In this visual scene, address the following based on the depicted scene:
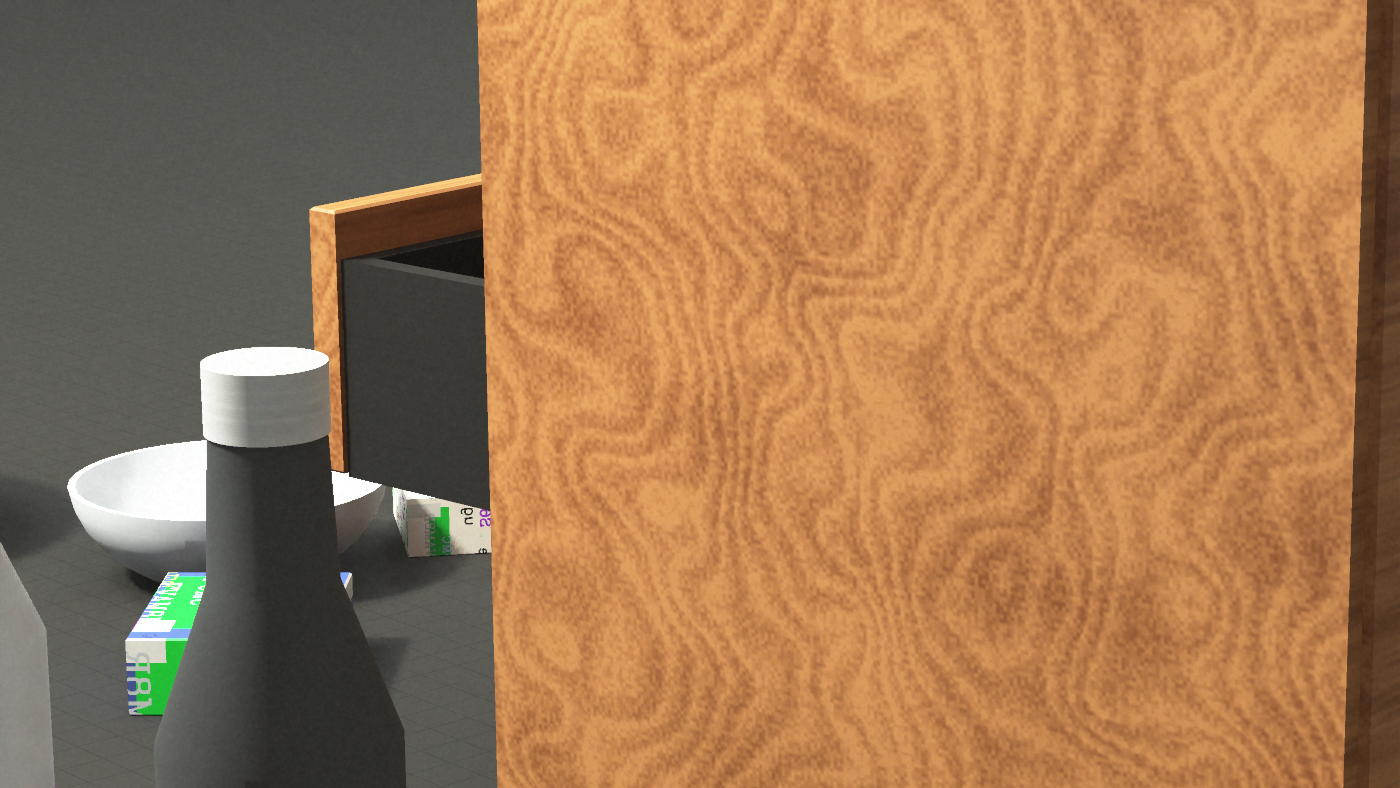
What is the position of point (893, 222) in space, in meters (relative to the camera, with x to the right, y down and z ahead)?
(0.052, -0.047, 1.021)

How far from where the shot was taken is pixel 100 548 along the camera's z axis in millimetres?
1568

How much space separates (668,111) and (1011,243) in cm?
12.5

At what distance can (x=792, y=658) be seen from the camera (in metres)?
1.076

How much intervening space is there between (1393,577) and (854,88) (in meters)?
0.199

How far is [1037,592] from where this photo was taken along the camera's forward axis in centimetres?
101.1

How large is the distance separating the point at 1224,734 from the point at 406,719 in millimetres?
443

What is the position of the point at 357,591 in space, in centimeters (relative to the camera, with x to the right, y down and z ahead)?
(-13.7, 7.9, 150.3)

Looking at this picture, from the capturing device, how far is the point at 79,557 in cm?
155.5

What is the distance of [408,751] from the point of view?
1.313 m

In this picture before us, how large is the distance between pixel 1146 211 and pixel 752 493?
16.7 cm

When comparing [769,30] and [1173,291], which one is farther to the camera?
[769,30]

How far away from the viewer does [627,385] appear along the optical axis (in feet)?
3.611

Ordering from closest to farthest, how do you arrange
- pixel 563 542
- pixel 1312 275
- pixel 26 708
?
pixel 26 708 < pixel 1312 275 < pixel 563 542

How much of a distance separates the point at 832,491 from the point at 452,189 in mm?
241

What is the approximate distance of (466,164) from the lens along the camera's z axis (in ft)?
7.981

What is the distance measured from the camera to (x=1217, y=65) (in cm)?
94.0

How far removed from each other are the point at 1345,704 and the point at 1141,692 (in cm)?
6.3

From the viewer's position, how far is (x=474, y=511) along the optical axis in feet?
5.075

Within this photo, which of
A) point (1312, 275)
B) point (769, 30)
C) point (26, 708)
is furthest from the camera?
point (769, 30)

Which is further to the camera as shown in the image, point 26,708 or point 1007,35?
point 1007,35

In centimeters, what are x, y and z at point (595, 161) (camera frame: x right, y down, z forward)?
(-3.0, -6.7, 109.3)

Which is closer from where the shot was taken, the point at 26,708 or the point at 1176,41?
the point at 26,708
